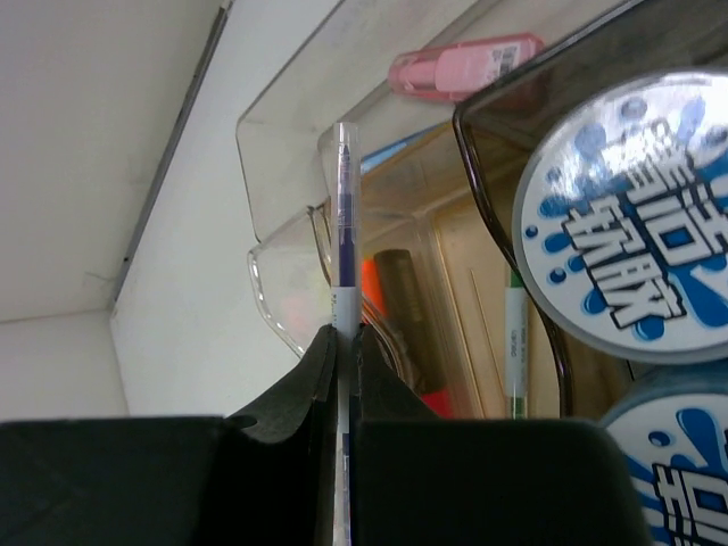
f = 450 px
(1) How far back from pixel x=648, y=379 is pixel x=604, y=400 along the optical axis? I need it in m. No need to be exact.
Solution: approx. 0.07 meters
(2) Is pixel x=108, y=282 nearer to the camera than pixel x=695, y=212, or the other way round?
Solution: pixel x=695, y=212
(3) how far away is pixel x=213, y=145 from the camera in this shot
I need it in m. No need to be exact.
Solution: approx. 0.43 meters
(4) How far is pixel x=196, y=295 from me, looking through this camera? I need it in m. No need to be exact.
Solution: approx. 0.49 meters
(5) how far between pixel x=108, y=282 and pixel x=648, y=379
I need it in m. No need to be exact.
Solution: approx. 0.80 meters
